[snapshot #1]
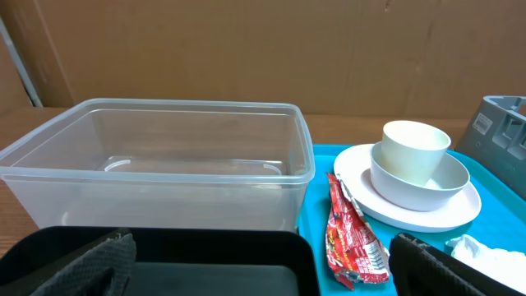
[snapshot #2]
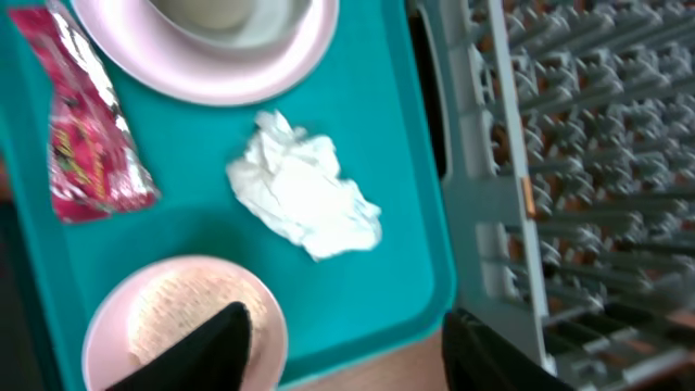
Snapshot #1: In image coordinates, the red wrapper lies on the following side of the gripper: right.
